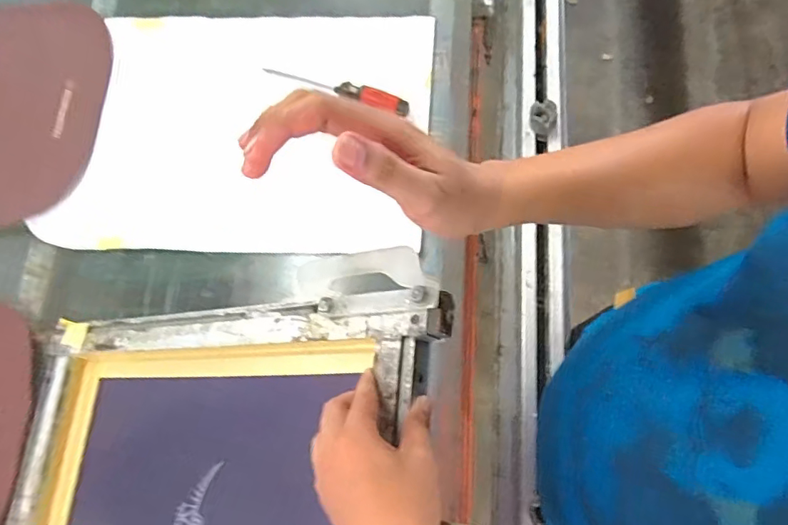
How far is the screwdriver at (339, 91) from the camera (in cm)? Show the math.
Edge pixels: (264, 68), (410, 113)
Physical span parallel to the image plane ~ 22.0 cm
Span in pixels = sqrt((410 - 264)**2 + (113 - 68)**2) = 153 px
Focal length ~ 520 px
Depth = focal length * physical span / span in pixels = 520 * 22.0 / 153 = 74.8 cm
